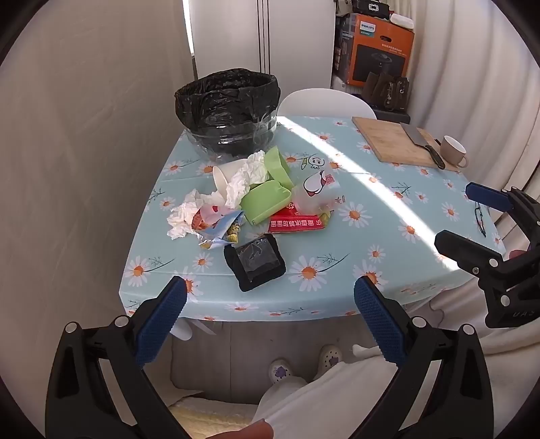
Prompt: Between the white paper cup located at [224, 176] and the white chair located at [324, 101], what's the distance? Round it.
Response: around 0.57 m

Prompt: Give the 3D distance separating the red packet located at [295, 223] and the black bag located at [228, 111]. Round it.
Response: around 0.24 m

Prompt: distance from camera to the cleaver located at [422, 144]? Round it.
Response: around 0.54 m

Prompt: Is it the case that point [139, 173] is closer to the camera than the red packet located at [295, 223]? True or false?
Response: false

